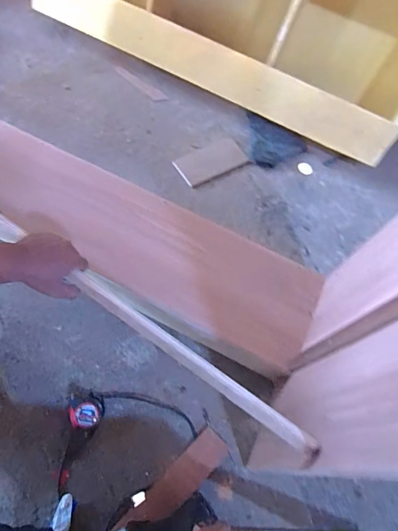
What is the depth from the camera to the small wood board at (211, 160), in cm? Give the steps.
Opposite edges: (180, 175), (241, 148)
Actual size across the view ~ 20.0 cm
Size in pixels = sqrt((241 - 180)**2 + (175 - 148)**2) = 67 px
Focal length ~ 380 px
Distance = focal length * actual size / size in pixels = 380 * 20.0 / 67 = 113.4 cm
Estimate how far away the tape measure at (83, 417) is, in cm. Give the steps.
Opposite edges: (68, 415), (101, 415)
Actual size across the view ~ 7.1 cm
Size in pixels = 101 - 68 = 33 px
Distance = focal length * actual size / size in pixels = 380 * 7.1 / 33 = 81.8 cm
